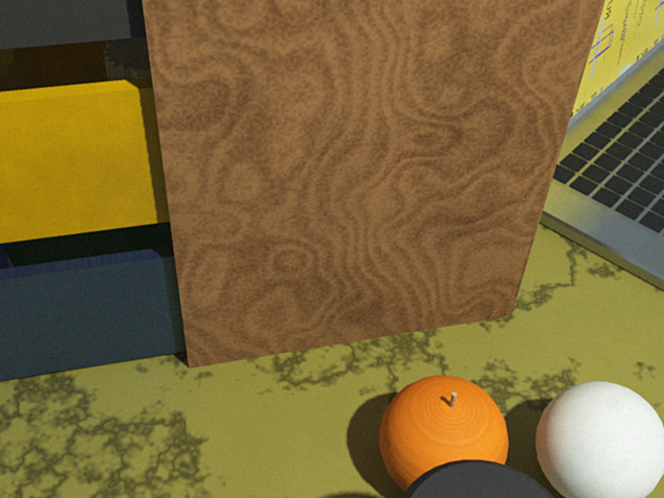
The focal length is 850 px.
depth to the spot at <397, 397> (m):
0.446
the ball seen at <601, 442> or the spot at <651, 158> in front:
ball seen at <601, 442>
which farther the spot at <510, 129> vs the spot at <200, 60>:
spot at <510, 129>
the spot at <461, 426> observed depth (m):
0.421
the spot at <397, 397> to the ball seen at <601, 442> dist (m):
0.104
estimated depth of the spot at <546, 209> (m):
0.612
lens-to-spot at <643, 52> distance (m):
0.746
